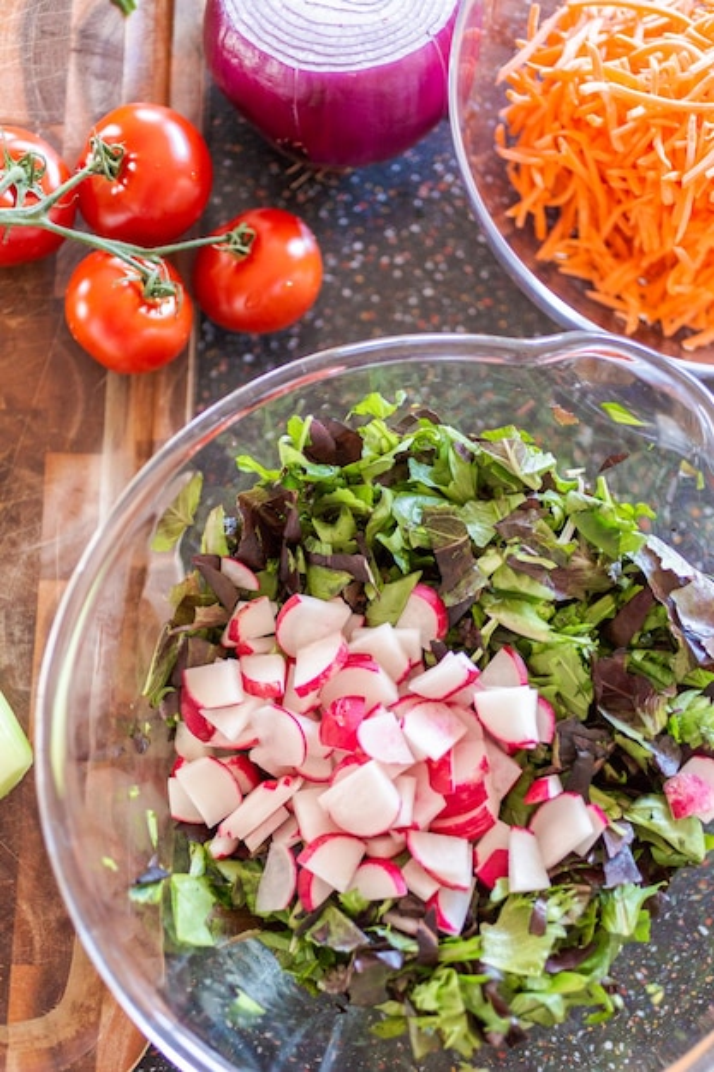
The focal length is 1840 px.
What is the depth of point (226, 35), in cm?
60.2
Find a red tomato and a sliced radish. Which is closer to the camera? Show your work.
Red tomato: at (148, 177), depth ≈ 59.3 cm
Sliced radish: at (560, 826), depth ≈ 50.9 cm
Comparison: 50.9 < 59.3
Closer: sliced radish
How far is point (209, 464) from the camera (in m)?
0.564
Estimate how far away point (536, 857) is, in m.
0.510
